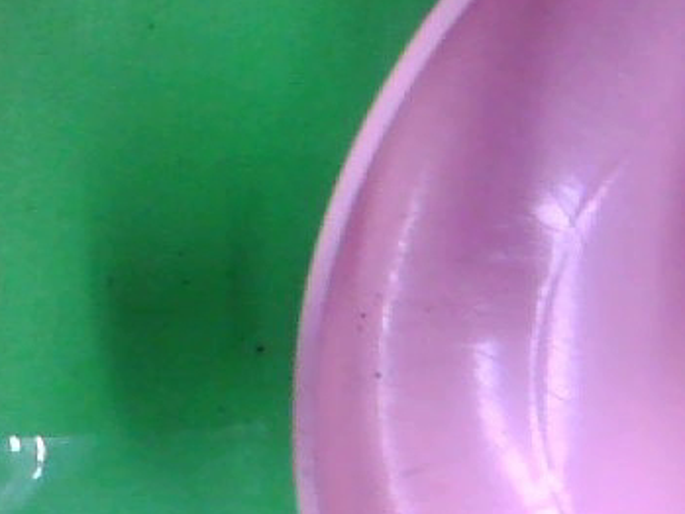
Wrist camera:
What's the range from the camera to the surface at (x=132, y=22)?
(A) 0.158 meters
(B) 0.072 meters
=> (A) 0.158 meters
How far back from the lens is the surface at (x=242, y=501)?
(A) 0.179 meters
(B) 0.088 meters
=> (A) 0.179 meters
How far from the surface at (x=24, y=283) is the surface at (x=132, y=22)?
(A) 0.010 meters
(B) 0.022 meters
(C) 0.102 meters
(D) 0.047 meters
=> (D) 0.047 meters
What distance is there between the surface at (x=242, y=501) and the surface at (x=246, y=18)?
(A) 0.085 meters
(B) 0.181 meters
=> (A) 0.085 meters
